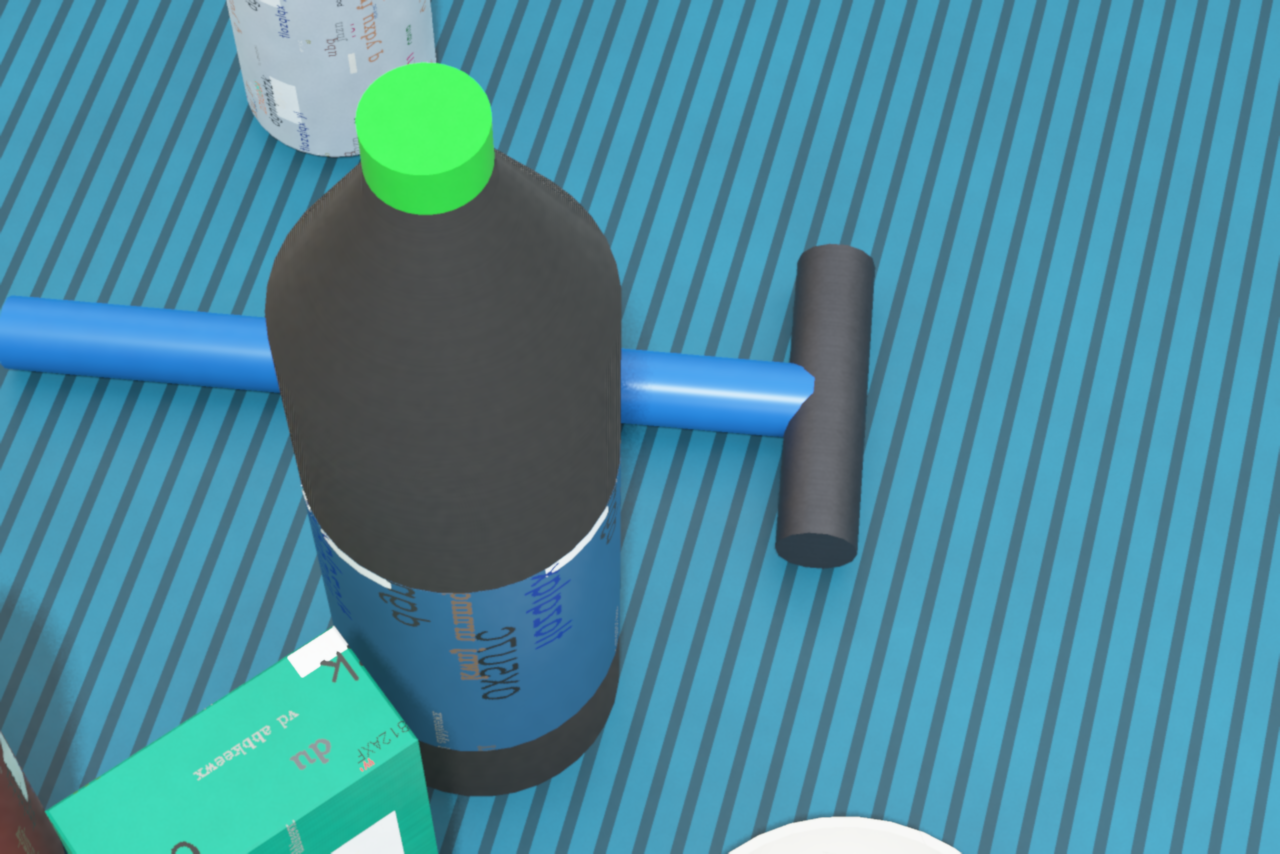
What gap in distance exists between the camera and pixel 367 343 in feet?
2.027

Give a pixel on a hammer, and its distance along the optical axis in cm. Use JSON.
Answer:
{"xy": [652, 382], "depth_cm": 87.9}

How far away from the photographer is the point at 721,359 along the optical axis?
0.887 m

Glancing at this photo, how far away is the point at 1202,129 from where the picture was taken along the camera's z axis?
3.147 feet

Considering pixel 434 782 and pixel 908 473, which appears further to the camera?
pixel 908 473

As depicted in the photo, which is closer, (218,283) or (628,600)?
(628,600)

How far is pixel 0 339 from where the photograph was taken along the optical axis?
0.888 m

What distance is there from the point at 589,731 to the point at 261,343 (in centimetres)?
17.4

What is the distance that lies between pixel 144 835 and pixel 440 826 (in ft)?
0.637

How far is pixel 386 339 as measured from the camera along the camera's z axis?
61.5 cm

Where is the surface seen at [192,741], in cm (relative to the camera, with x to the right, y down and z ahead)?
(-11.2, 7.8, 66.0)

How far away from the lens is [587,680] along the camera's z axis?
0.795 metres

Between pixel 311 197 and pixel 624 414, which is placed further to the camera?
pixel 311 197

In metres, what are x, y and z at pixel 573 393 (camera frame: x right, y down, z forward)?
(-0.016, -0.008, 0.637)

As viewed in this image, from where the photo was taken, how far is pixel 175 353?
2.904 feet

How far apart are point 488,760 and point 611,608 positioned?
0.224 ft

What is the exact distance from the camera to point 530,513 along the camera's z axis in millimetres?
670

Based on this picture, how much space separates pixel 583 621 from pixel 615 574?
20mm
